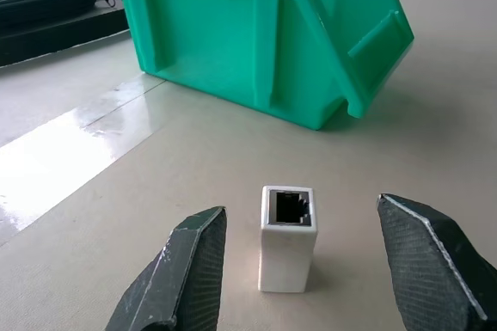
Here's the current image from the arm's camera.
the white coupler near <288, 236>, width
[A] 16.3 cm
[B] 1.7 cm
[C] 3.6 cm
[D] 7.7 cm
B
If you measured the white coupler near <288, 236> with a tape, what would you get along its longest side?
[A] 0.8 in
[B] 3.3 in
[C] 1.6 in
C
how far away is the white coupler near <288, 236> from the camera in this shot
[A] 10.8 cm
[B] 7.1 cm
A
